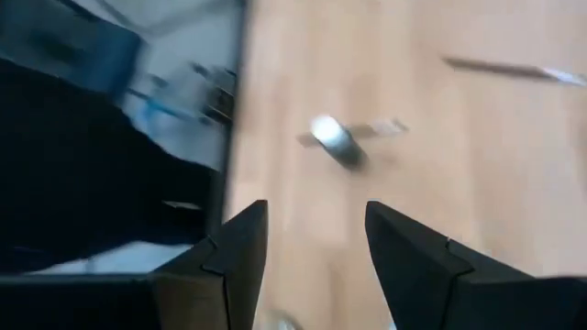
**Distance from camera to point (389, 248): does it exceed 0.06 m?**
yes

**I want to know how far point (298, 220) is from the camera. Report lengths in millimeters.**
Approximately 402 mm.

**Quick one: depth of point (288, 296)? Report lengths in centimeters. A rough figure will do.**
Point (288, 296) sits about 38 cm away.

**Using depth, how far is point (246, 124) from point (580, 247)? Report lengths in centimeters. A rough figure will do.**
The distance is about 43 cm.

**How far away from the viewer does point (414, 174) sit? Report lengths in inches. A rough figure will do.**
Around 14 in.

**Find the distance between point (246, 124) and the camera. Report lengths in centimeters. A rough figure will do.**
The depth is 50 cm.

